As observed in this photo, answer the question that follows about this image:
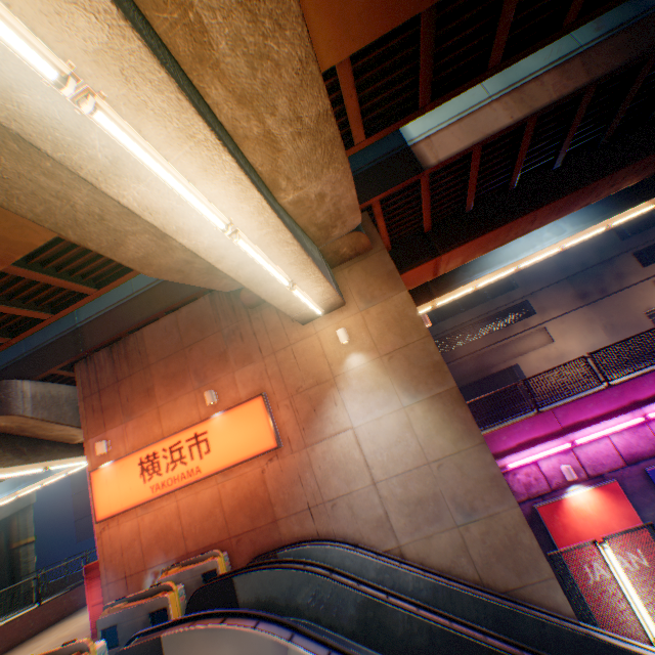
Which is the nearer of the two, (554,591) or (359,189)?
(554,591)

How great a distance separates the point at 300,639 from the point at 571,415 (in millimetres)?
11199

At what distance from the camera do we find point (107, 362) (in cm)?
1209

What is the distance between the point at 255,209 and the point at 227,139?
1008 millimetres

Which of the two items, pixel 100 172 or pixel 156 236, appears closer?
pixel 100 172

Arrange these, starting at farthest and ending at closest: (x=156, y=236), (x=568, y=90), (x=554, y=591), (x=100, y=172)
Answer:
(x=568, y=90) → (x=554, y=591) → (x=156, y=236) → (x=100, y=172)

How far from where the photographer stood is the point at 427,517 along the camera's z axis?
814cm

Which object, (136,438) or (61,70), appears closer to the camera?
(61,70)

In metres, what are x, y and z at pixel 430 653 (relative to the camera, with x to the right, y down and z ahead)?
(1.74, 5.52, 5.54)

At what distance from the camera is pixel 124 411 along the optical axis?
37.4ft

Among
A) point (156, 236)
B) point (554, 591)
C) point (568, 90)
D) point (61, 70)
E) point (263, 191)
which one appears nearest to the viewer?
point (61, 70)

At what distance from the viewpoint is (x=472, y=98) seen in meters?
10.4

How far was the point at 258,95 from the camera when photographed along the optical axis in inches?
163

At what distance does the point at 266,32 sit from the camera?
3568 mm

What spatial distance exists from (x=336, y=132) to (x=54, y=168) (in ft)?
12.4

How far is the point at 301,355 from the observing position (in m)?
10.0

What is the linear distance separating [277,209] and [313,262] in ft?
5.47

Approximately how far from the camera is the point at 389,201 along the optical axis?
37.7 feet

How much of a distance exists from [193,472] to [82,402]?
558 centimetres

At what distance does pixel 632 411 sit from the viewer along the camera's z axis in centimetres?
1072

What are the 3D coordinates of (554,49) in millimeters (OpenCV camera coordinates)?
(6949, -8518, 10039)

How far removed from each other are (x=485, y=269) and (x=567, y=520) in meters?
11.8

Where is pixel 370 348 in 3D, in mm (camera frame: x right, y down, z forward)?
(1261, 608, 9492)
